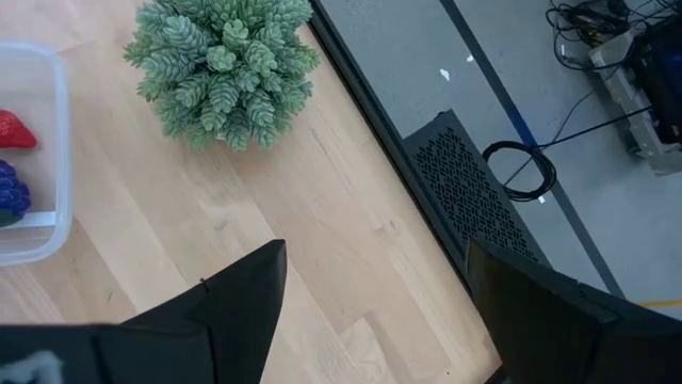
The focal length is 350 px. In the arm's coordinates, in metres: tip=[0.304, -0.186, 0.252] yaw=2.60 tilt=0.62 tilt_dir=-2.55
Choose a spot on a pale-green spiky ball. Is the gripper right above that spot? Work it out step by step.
Pale-green spiky ball: pixel (218, 51)
Spot straight below the gripper: (280, 259)
Gap right in the image ~ -0.063 m
Gap up in the image ~ 0.136 m
Image right, in the arm's axes = (cos(yaw), sin(yaw)) = (cos(2.60), sin(2.60)) = (-0.857, 0.516)
Image up, in the arm's axes = (-sin(yaw), cos(yaw)) = (-0.516, -0.857)
Move = gap right * image right + gap up * image up = -0.063 * (-0.857, 0.516) + 0.136 * (-0.516, -0.857) = (-0.016, -0.149) m
Goal = tip + move = (0.304, -0.186) + (-0.016, -0.149) = (0.288, -0.335) m
Distance to move = sqrt((-0.016)**2 + (-0.149)**2) = 0.150 m
Lined up (within 0.02 m)? 0.150 >= 0.02, so no
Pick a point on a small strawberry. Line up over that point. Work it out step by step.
Small strawberry: pixel (17, 138)
Spot straight below the gripper: (280, 259)
Gap right in the image ~ -0.226 m
Gap up in the image ~ 0.098 m
Image right, in the arm's axes = (cos(yaw), sin(yaw)) = (cos(2.60), sin(2.60)) = (-0.857, 0.516)
Image up, in the arm's axes = (-sin(yaw), cos(yaw)) = (-0.516, -0.857)
Move = gap right * image right + gap up * image up = -0.226 * (-0.857, 0.516) + 0.098 * (-0.516, -0.857) = (0.143, -0.201) m
Goal = tip + move = (0.304, -0.186) + (0.143, -0.201) = (0.447, -0.387) m
Distance to move = sqrt(0.143**2 + (-0.201)**2) = 0.247 m
Lined up to begin with (within 0.02 m)? 0.247 >= 0.02, so no
